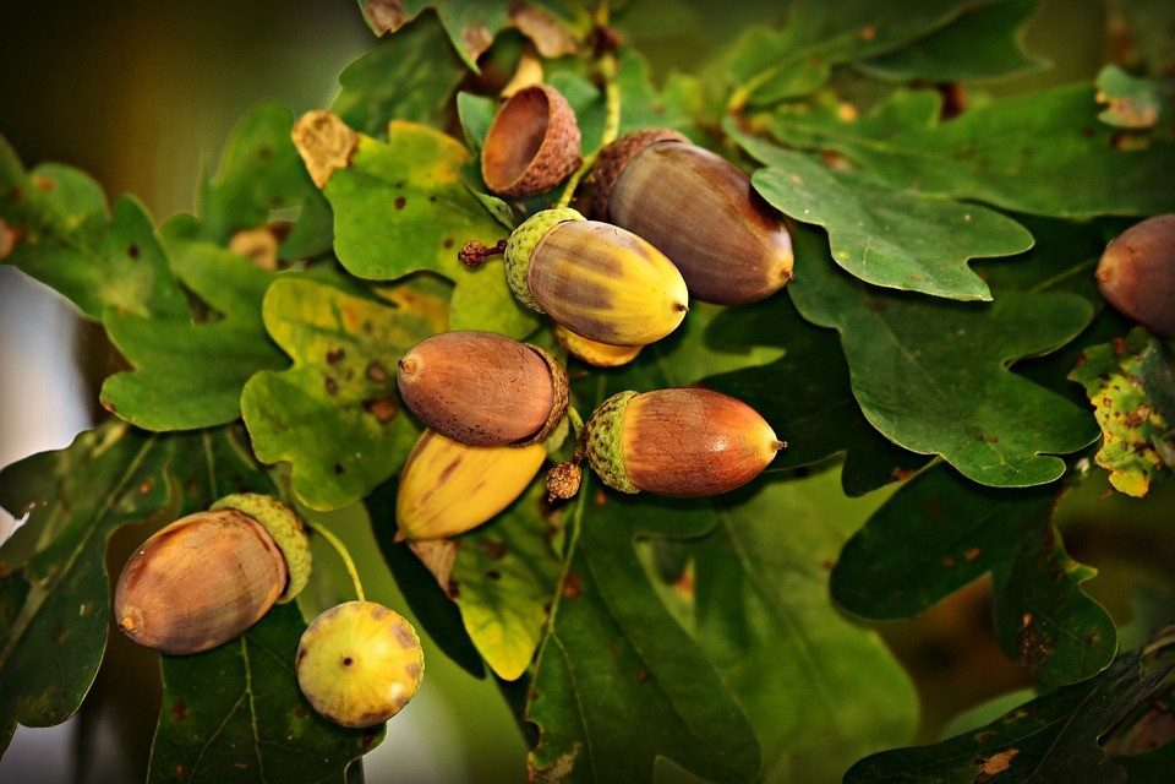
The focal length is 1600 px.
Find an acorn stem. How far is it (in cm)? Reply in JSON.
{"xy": [607, 126], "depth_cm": 24.9}
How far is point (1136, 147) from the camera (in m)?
0.260
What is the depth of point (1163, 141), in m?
0.261
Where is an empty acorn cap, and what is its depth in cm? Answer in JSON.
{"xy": [530, 143], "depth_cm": 23.2}
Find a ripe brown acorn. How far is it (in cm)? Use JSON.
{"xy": [677, 441], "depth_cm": 21.4}
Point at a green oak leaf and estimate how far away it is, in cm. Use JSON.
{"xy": [952, 369], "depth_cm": 23.3}
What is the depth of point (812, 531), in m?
0.269
